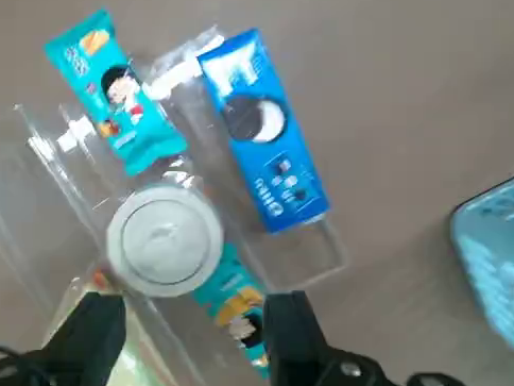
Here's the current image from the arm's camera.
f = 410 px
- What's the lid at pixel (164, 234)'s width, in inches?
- 3.1 inches
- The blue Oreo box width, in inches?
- 2.4 inches
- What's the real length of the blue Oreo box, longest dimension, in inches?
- 6.8 inches
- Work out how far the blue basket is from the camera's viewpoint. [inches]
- 14.3 inches
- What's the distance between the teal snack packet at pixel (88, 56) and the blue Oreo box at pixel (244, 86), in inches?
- 5.1 inches
